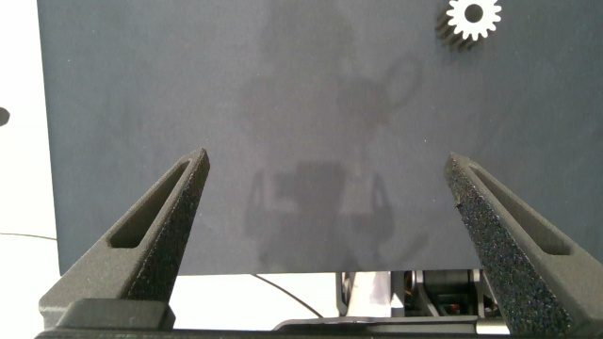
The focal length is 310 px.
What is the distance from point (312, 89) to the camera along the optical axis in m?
0.273

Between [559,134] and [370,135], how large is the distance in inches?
6.51

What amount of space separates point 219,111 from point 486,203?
234mm

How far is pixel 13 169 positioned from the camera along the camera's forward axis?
3.651 ft

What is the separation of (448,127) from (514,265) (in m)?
0.210

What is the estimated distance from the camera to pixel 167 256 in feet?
0.279

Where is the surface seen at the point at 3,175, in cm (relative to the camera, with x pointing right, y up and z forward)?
(-109.6, -2.4, 111.6)

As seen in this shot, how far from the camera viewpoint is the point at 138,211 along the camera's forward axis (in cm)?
8.7

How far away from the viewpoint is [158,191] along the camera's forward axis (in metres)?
0.095

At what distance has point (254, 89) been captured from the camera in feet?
0.901

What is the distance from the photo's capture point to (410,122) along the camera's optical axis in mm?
271

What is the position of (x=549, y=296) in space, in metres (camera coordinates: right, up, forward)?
(0.058, -0.030, 0.070)

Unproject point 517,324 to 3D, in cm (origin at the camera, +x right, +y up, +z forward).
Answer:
(5.9, -4.3, 8.3)

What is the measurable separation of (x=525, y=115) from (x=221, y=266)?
30.5cm

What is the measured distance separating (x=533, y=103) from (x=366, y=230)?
0.184 m

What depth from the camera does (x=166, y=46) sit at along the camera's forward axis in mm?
275

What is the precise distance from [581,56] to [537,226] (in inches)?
10.68

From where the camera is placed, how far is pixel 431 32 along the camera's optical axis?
26.6 cm
